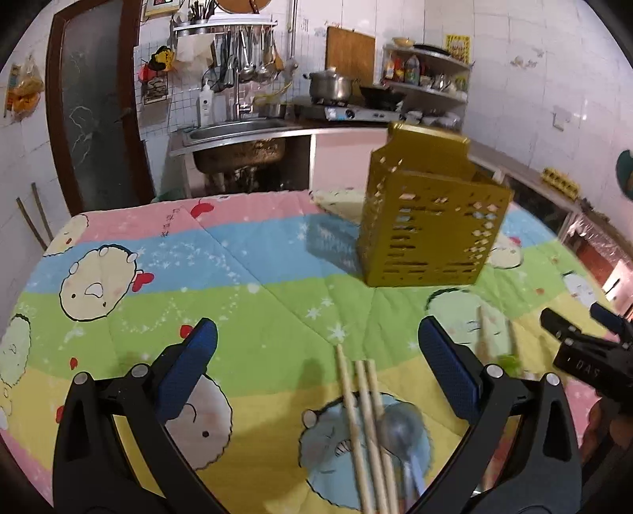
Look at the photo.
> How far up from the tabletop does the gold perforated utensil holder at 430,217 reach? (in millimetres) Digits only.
144
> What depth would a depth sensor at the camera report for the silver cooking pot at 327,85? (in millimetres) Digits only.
1081
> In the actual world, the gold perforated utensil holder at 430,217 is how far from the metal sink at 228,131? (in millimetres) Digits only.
1041
